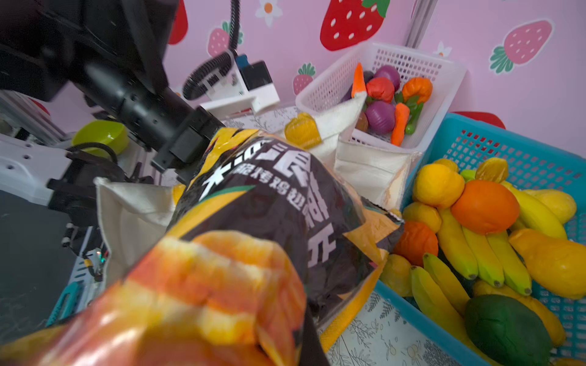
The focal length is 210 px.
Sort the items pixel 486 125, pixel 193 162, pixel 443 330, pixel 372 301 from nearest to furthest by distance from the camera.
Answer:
pixel 193 162, pixel 443 330, pixel 372 301, pixel 486 125

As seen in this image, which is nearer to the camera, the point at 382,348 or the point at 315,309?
the point at 315,309

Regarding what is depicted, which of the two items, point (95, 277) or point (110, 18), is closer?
point (110, 18)

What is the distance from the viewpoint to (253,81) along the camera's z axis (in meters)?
0.22

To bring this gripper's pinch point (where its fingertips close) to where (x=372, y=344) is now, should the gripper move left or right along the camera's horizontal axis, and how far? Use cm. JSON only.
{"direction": "right", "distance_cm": 11.7}

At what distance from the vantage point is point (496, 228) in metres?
0.29

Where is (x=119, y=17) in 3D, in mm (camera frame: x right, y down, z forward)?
(-109, -97, 131)

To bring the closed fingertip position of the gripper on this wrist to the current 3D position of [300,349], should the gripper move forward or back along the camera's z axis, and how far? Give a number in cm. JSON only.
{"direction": "back", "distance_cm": 3.6}

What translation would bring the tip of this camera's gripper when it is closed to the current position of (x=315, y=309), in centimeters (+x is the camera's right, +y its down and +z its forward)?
(1.3, 0.9, 0.5)

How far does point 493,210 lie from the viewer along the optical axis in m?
0.29

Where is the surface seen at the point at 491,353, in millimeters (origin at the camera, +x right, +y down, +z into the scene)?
(219, 177, 221)

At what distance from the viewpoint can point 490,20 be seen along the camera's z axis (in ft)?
1.37

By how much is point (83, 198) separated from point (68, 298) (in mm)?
183

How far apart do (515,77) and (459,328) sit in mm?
451

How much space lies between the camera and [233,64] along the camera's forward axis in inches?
8.55

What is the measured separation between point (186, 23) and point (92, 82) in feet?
1.26

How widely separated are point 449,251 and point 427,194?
83 mm

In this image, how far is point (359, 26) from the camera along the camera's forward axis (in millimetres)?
540

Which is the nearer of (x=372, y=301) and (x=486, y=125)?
(x=372, y=301)

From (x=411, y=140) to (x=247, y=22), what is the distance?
0.45m

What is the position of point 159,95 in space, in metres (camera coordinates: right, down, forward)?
(-0.113, -0.067, 0.177)

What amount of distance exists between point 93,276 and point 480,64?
33.61 inches

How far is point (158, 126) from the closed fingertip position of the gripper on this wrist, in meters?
0.17

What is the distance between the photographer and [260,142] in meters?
0.10

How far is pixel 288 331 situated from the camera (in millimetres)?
60

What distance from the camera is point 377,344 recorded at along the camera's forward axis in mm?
287

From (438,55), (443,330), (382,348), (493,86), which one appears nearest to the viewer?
(443,330)
